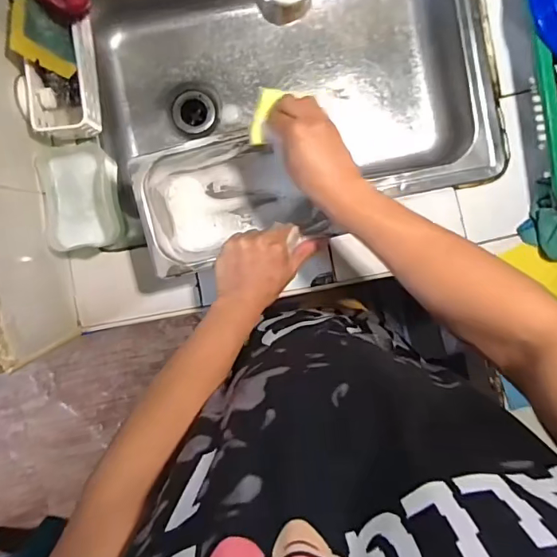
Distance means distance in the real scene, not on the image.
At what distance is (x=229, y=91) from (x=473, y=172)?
1.340 ft

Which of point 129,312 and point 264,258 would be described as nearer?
point 264,258

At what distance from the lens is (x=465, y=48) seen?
25.94 inches

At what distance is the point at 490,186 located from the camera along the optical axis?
698mm

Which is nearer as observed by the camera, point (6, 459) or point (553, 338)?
point (553, 338)

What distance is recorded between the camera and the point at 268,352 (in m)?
0.494

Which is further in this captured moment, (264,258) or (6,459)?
(6,459)

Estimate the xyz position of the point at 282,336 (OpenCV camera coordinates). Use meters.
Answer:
(0.004, 0.066, 0.541)

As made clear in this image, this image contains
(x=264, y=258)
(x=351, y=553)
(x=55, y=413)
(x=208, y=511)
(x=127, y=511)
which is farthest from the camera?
(x=55, y=413)

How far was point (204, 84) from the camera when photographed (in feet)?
2.314

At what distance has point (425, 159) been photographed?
2.428 ft

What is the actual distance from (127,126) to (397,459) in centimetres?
64.3

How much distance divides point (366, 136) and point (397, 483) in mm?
603

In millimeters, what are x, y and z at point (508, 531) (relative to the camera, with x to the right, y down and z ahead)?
(107, 118, 232)

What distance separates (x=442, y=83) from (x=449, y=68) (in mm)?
27

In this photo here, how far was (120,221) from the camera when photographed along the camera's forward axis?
25.56 inches

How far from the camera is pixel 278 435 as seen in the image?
34.2cm

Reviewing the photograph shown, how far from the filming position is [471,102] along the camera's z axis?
0.671 metres

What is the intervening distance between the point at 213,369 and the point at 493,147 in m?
0.513

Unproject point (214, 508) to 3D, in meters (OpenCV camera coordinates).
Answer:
(-0.039, 0.139, 0.287)

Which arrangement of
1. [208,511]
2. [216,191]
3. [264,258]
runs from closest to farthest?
[208,511], [264,258], [216,191]

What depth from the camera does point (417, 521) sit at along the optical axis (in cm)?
25.2

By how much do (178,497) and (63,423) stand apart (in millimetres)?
1469
